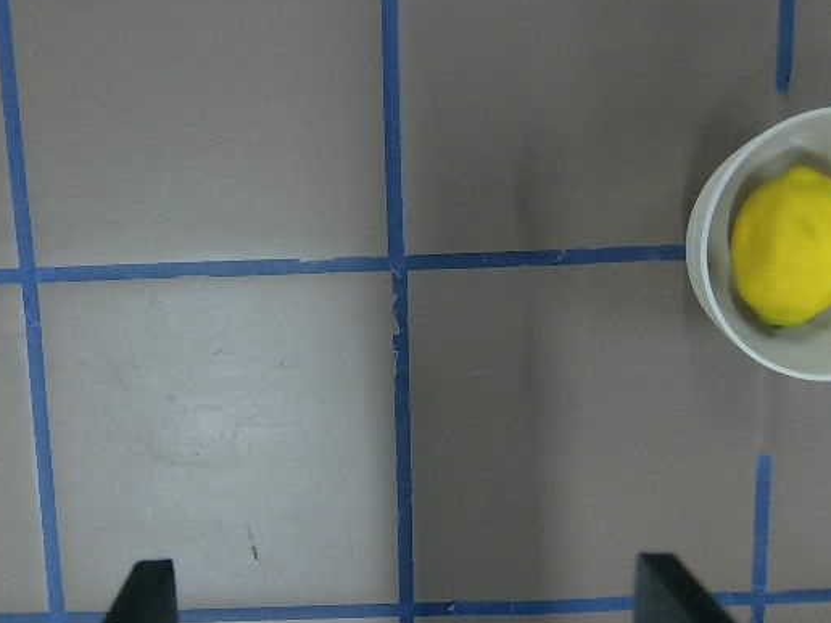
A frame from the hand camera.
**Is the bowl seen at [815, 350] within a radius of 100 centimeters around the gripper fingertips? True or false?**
True.

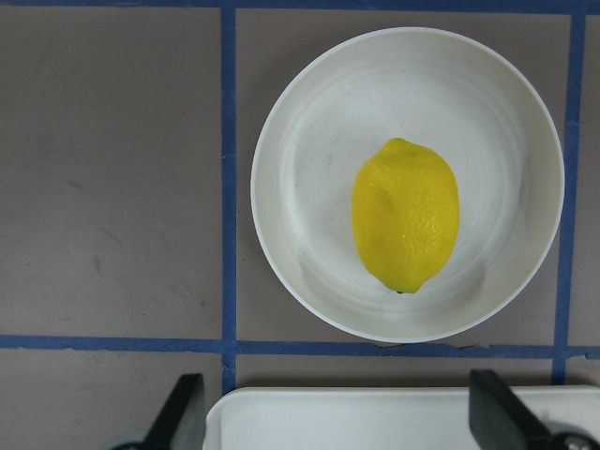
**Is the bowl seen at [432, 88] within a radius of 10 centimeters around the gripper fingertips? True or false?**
False.

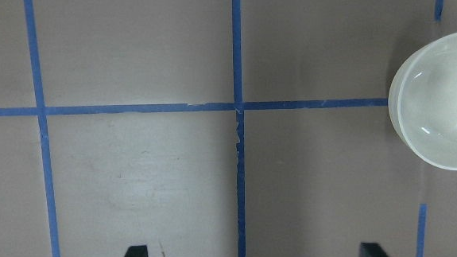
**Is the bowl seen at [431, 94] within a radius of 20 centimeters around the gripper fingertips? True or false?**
False.

